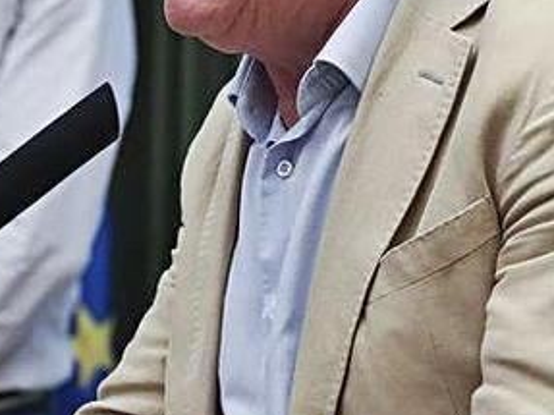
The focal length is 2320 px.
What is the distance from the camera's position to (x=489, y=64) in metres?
1.59

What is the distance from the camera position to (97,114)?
1623 mm

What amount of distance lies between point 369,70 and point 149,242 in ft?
8.34

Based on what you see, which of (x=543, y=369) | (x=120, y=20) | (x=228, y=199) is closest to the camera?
(x=543, y=369)

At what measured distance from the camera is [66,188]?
3363 millimetres

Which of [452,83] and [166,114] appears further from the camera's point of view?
[166,114]

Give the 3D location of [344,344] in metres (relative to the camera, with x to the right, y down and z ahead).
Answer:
(0.05, 0.09, 1.56)

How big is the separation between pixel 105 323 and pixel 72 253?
552mm

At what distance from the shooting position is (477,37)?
1618 millimetres

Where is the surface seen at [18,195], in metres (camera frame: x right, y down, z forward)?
(-0.18, -0.01, 1.57)

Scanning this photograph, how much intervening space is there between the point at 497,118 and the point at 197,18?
24 cm

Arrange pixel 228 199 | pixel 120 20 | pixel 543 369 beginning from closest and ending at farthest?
1. pixel 543 369
2. pixel 228 199
3. pixel 120 20

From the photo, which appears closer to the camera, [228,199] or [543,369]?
[543,369]

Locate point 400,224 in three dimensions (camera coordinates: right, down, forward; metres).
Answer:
(0.08, 0.01, 1.56)

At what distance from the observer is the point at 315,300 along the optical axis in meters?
1.59

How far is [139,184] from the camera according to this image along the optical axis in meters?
4.19

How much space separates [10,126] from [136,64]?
2.48ft

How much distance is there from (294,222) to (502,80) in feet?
0.67

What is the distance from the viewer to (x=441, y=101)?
5.21 feet

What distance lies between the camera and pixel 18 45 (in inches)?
133

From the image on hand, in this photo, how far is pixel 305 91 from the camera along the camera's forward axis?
66.4 inches

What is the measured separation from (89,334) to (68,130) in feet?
7.69
